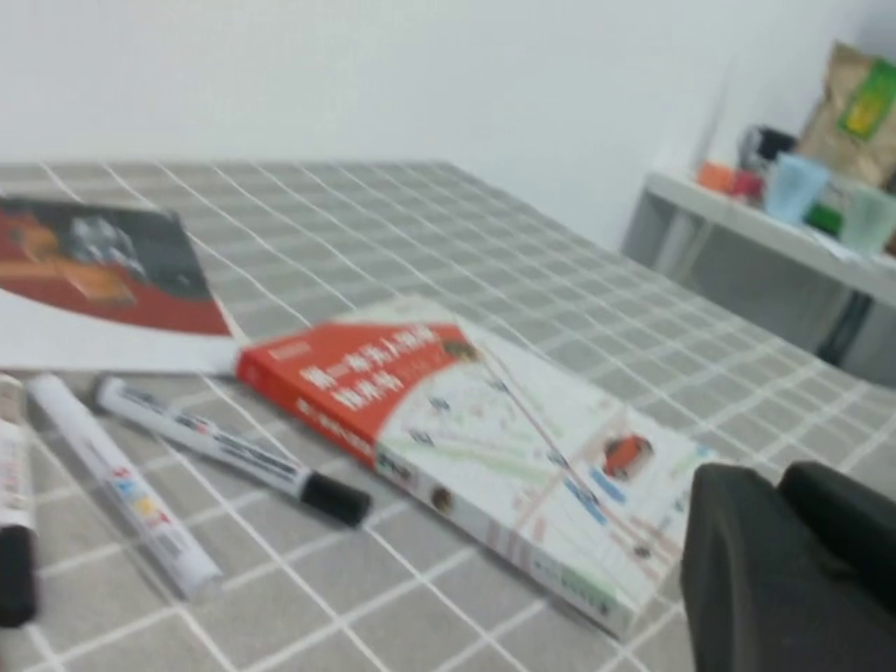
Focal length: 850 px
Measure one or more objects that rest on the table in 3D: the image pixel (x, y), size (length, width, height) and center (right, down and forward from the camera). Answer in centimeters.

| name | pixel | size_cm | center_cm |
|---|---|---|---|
| marker pen | [195, 574] | [14.7, 1.3, 1.5] | [-14.2, 6.1, 36.0] |

